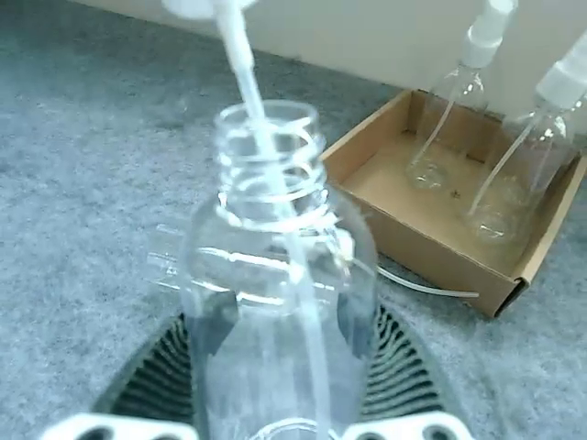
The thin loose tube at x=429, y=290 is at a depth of 0.265 meters.
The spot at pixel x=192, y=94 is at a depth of 0.427 meters.
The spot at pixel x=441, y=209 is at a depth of 0.321 meters.
